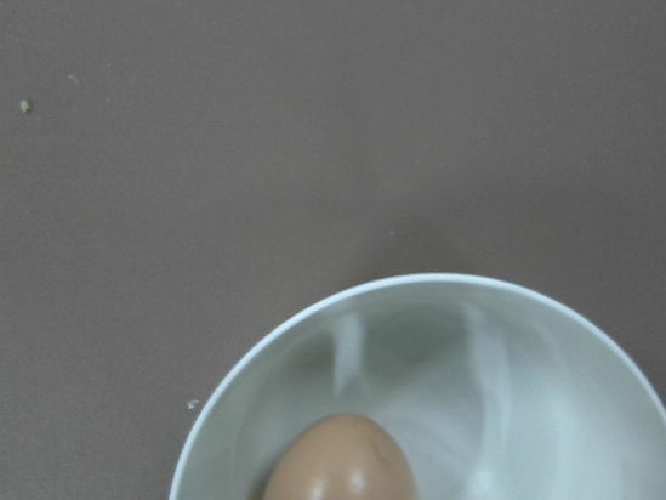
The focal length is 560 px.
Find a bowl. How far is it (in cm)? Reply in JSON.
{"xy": [582, 404], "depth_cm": 15.7}
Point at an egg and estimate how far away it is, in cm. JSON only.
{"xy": [341, 465], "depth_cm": 15.1}
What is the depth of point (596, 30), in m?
0.178
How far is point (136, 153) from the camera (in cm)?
17.2
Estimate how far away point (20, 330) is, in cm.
17.0
